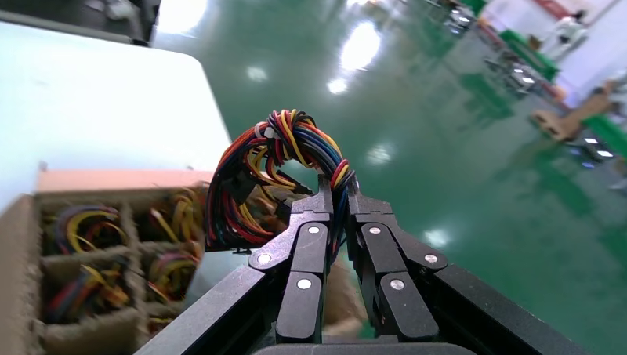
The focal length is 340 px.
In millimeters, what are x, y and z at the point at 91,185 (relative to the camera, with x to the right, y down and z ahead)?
(-286, 10, 438)

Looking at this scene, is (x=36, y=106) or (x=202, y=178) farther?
(x=36, y=106)

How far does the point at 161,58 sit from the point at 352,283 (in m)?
0.913

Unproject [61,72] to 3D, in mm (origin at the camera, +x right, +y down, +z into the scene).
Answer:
(-624, -260, 845)

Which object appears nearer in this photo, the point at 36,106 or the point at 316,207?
the point at 316,207

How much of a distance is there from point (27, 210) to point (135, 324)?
0.176m

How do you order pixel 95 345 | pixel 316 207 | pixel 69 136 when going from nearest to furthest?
1. pixel 316 207
2. pixel 95 345
3. pixel 69 136

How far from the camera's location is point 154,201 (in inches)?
18.61

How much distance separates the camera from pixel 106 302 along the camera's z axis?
376 mm

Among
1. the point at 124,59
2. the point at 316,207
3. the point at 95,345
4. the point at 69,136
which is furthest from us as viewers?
the point at 124,59

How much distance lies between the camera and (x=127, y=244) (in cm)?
42.3

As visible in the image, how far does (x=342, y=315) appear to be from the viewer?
502 millimetres

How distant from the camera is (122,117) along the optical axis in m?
0.843

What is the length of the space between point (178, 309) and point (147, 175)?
0.203 meters

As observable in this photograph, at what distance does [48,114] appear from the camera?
757 mm

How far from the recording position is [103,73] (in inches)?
35.60

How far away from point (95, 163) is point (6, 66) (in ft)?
1.095

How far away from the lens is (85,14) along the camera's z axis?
157.8 cm

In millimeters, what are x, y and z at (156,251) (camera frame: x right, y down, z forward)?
(-200, 94, 433)

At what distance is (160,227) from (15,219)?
0.494 ft

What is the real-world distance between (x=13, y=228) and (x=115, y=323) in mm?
154

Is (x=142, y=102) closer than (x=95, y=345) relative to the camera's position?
No

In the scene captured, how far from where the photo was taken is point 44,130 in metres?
0.728
